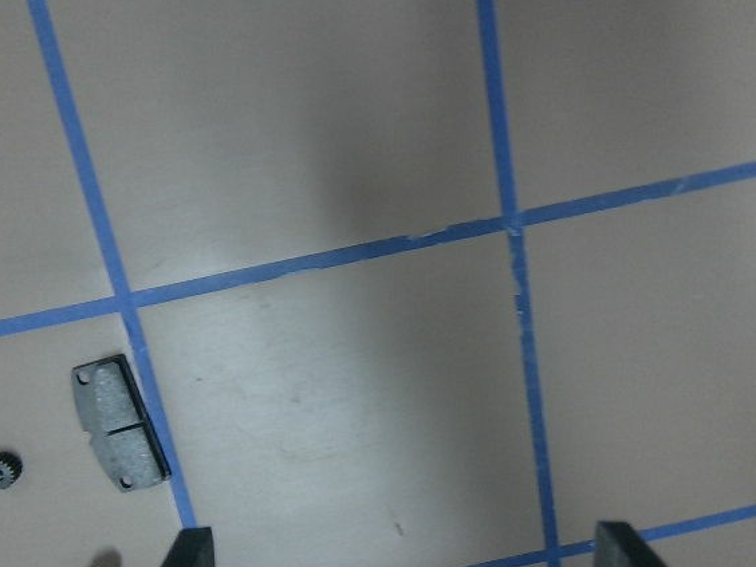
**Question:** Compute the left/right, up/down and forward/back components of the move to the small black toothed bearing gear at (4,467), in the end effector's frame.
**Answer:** left by 9.2 inches, then down by 2.6 inches, then forward by 8.9 inches

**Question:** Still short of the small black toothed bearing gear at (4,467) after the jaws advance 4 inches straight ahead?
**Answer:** yes

